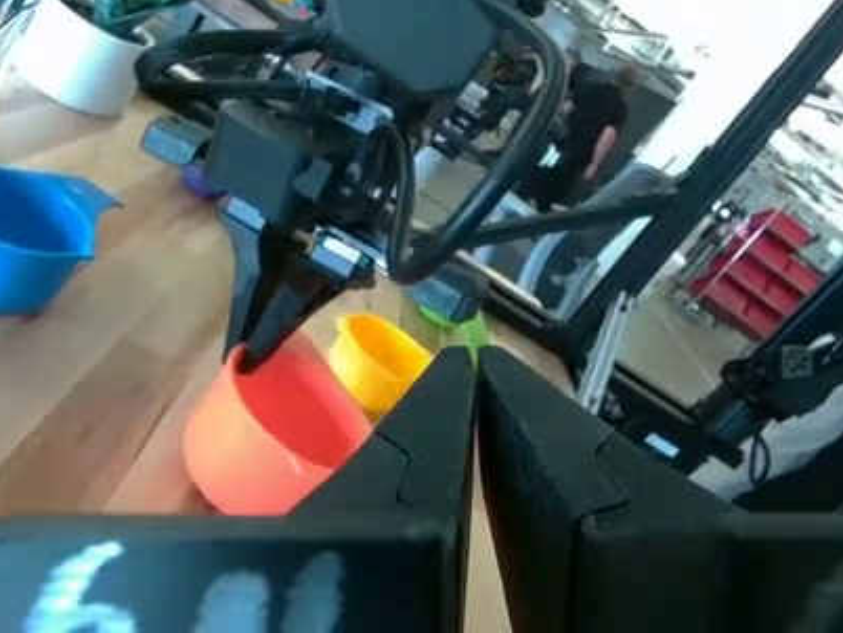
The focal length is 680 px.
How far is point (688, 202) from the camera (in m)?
0.77
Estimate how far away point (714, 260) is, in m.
4.37
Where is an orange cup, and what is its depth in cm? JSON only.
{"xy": [261, 453], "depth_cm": 28.6}
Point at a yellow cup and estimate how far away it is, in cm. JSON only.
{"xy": [378, 357], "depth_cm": 49.6}
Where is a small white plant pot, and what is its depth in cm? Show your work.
Position in the image: (74, 59)
Edges: (58, 102), (97, 27)
Size in the image = √((97 − 58)² + (102 − 27)²) = 85 px
Actual size ≈ 7.3 cm
Depth = focal length × actual size ÷ size in the image = 680 × 7.3 ÷ 85 = 58.4 cm
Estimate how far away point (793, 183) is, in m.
4.25
